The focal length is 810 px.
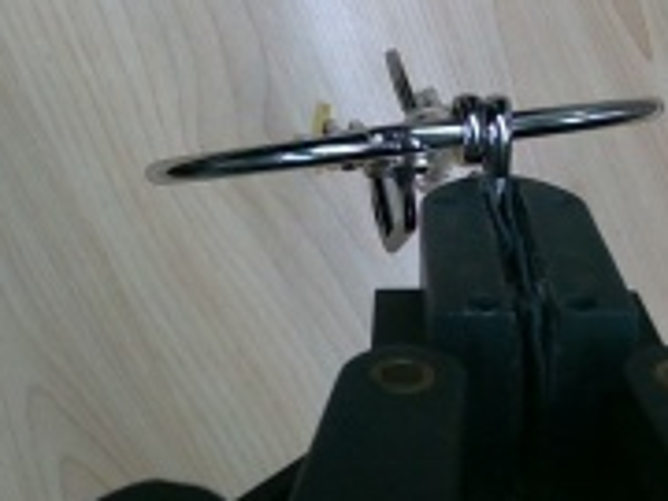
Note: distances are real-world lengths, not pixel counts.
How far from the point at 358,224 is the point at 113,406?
11.3 cm

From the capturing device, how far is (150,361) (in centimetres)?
31.3

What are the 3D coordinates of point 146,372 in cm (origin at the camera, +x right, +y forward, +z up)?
(-6.8, 31.3, -4.5)

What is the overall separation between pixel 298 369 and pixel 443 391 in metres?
0.254

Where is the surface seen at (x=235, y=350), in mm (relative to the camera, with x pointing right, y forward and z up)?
(-36, 317, -38)

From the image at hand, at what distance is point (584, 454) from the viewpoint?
78 millimetres

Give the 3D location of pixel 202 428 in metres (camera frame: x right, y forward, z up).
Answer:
(-0.048, 0.318, -0.067)

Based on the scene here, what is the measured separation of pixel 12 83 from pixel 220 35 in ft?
0.247

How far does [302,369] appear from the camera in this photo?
321 millimetres

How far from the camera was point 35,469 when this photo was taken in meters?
0.312

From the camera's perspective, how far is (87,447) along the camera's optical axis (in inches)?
12.33

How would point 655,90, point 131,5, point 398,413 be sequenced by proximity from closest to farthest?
1. point 398,413
2. point 131,5
3. point 655,90

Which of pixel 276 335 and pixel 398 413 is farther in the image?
pixel 276 335

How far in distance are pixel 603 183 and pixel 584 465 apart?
0.879 feet

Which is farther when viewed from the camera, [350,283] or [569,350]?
[350,283]

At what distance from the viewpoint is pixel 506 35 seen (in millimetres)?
317

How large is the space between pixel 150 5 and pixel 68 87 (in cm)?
4.2

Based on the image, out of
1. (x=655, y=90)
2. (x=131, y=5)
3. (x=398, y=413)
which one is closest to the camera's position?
(x=398, y=413)

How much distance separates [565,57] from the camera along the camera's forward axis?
0.320 meters

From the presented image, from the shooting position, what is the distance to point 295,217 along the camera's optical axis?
0.314m

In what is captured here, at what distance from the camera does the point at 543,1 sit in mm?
317

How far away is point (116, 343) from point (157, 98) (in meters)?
0.092

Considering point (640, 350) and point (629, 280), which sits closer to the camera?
point (640, 350)
